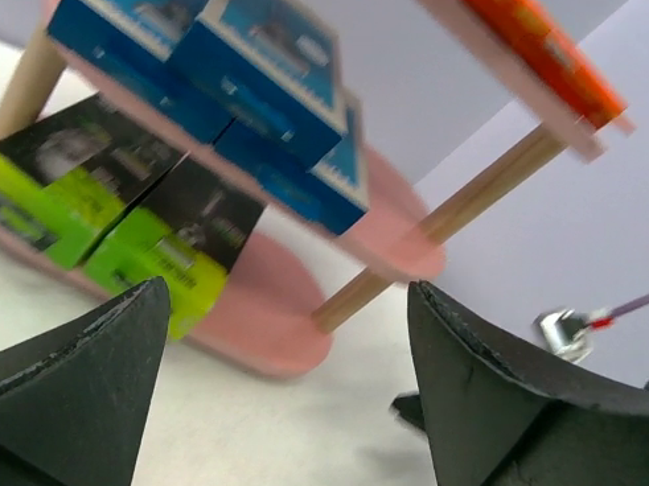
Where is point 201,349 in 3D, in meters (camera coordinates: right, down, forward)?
(-0.115, 0.099, 0.485)

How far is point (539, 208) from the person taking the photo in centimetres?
83.8

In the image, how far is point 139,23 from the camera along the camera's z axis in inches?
11.94

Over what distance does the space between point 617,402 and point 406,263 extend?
0.367m

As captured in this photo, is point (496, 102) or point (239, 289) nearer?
point (239, 289)

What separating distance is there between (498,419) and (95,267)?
0.375 metres

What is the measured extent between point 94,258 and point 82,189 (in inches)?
2.09

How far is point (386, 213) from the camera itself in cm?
46.9

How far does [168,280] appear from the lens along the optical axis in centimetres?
39.8

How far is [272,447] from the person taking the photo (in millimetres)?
475

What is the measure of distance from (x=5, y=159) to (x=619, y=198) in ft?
2.510

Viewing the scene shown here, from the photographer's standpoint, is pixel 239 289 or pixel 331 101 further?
pixel 239 289

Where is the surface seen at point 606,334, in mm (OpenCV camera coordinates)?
(397, 129, 744)

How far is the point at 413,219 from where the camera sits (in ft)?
1.648

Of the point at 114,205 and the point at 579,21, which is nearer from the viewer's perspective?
the point at 114,205

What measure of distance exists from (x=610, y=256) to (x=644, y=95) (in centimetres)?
23.9

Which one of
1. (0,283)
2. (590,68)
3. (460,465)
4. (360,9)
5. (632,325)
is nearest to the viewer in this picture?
(460,465)

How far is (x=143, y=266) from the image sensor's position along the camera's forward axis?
393 mm

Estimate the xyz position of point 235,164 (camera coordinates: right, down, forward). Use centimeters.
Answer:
(-5.8, -5.2, 34.0)

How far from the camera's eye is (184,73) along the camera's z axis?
0.302 m

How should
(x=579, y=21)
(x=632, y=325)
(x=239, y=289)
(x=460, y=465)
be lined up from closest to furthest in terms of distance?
(x=460, y=465), (x=239, y=289), (x=632, y=325), (x=579, y=21)

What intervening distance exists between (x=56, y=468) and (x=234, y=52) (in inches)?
10.15

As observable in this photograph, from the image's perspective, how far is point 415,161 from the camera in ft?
3.188
